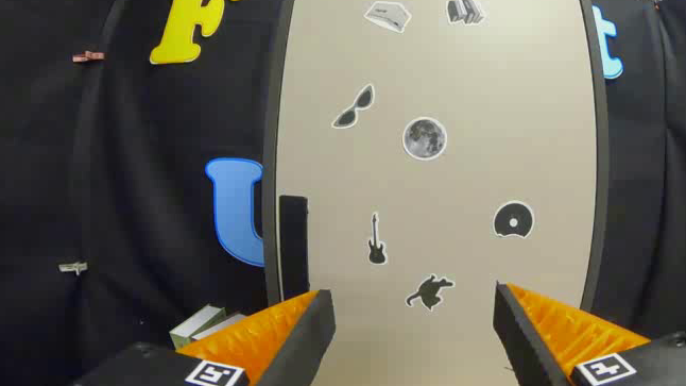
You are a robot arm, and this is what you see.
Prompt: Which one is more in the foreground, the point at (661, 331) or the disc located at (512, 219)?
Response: That would be the disc located at (512, 219).

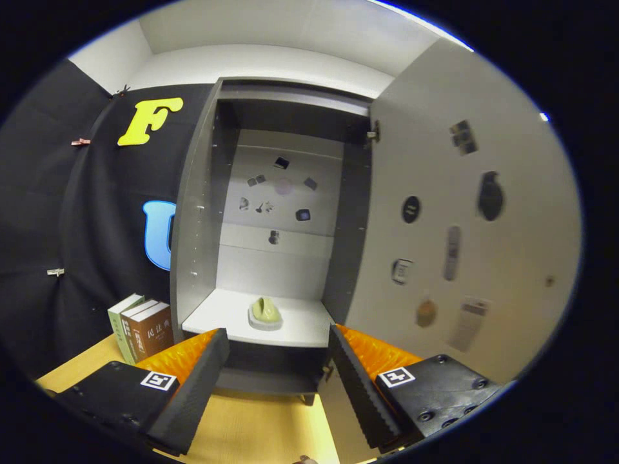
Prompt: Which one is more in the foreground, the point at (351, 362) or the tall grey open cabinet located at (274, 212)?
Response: That would be the point at (351, 362).

